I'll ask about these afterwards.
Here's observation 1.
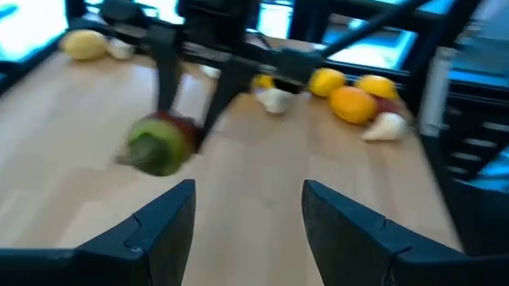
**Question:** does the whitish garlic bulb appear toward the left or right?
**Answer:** left

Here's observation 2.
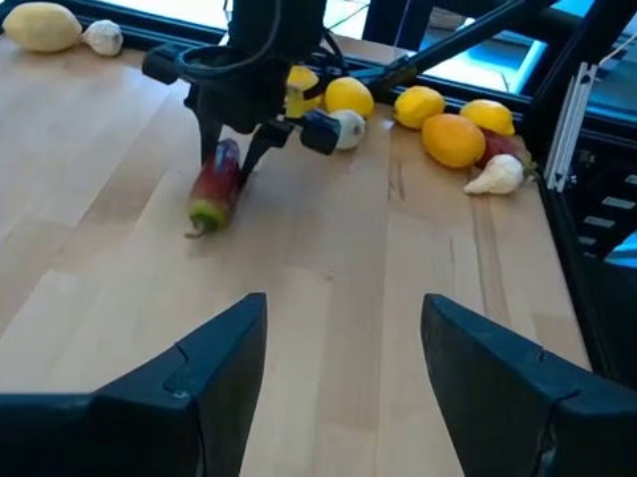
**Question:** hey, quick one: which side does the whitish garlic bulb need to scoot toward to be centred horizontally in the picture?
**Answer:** right

